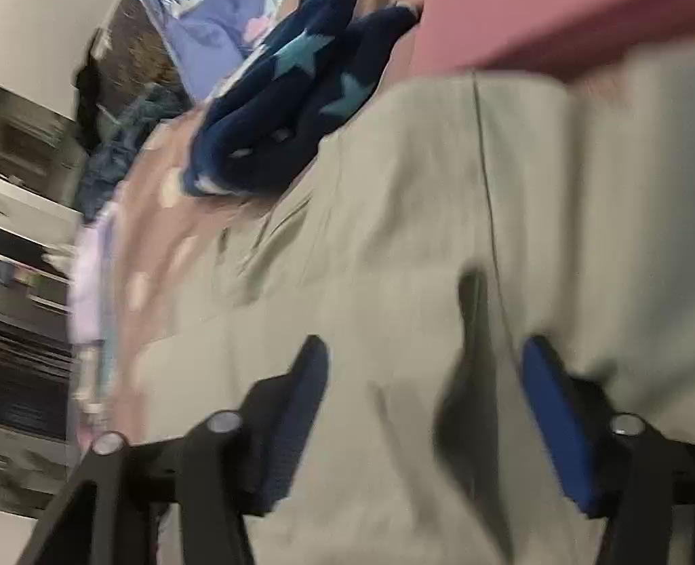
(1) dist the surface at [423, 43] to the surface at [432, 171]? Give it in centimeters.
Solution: Approximately 6.8 cm.
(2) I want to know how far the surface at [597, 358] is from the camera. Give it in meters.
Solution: I'd estimate 0.090 m.
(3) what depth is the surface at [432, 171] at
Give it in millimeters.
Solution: Close to 151 mm.
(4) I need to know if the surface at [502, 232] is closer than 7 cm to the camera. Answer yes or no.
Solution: No
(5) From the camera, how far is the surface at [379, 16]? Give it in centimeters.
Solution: 30.5 cm.
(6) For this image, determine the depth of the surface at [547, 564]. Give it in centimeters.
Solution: The surface at [547, 564] sits about 8.5 cm away.
